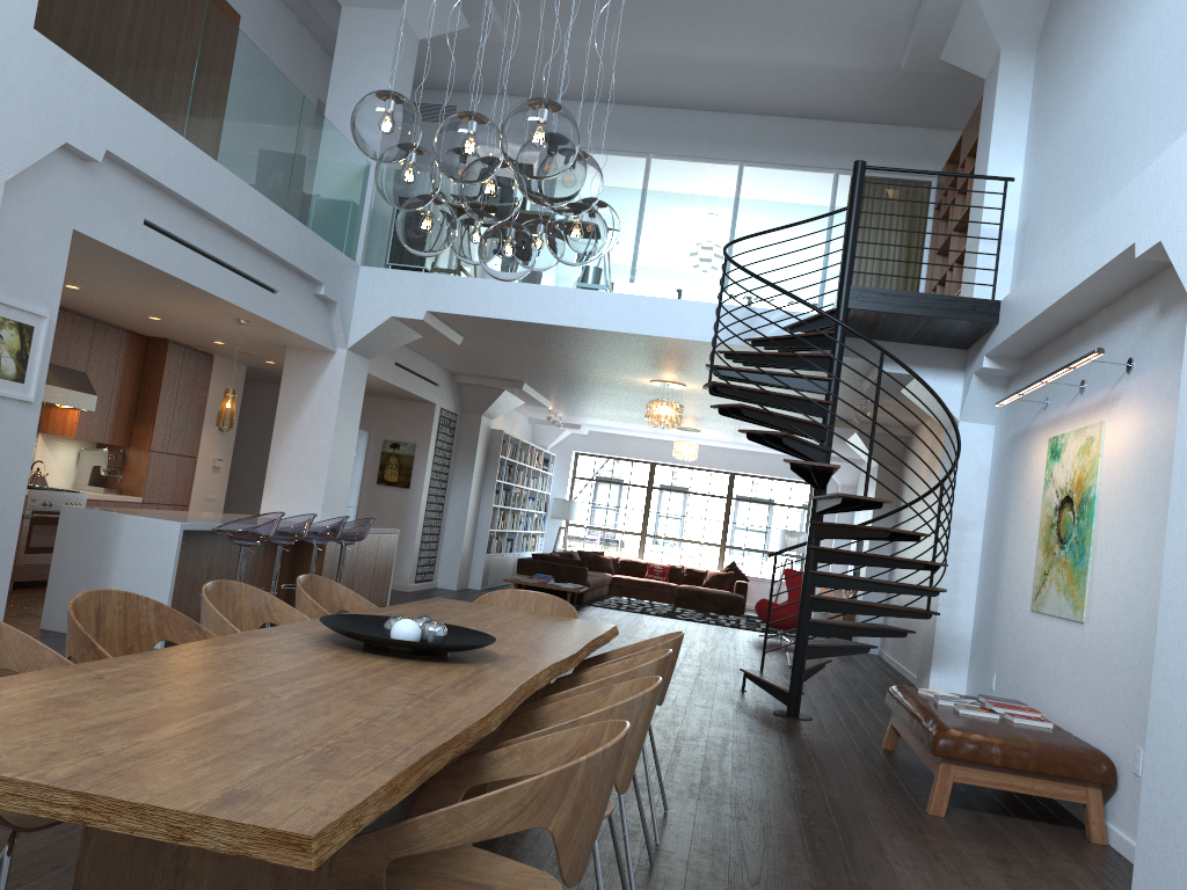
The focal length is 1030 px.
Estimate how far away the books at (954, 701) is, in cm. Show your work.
Endpoints: (933, 699), (979, 702)
Real size ≈ 28.5 cm
Apparent size = √((979 − 933)² + (702 − 699)²) = 46 px
Depth = focal length × real size ÷ apparent size = 1030 × 28.5 ÷ 46 = 638.2 cm
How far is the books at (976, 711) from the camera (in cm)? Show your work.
Endpoints: (953, 707), (999, 715)
Real size ≈ 27.3 cm
Apparent size = √((999 − 953)² + (715 − 707)²) = 47 px
Depth = focal length × real size ÷ apparent size = 1030 × 27.3 ÷ 47 = 598.3 cm
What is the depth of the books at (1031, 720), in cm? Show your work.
Endpoints: (1004, 715), (1053, 725)
Real size ≈ 29.2 cm
Apparent size = √((1053 − 1004)² + (725 − 715)²) = 50 px
Depth = focal length × real size ÷ apparent size = 1030 × 29.2 ÷ 50 = 601.5 cm
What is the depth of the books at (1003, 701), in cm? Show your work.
Endpoints: (978, 698), (1027, 704)
Real size ≈ 31.7 cm
Apparent size = √((1027 − 978)² + (704 − 698)²) = 49 px
Depth = focal length × real size ÷ apparent size = 1030 × 31.7 ÷ 49 = 666.3 cm
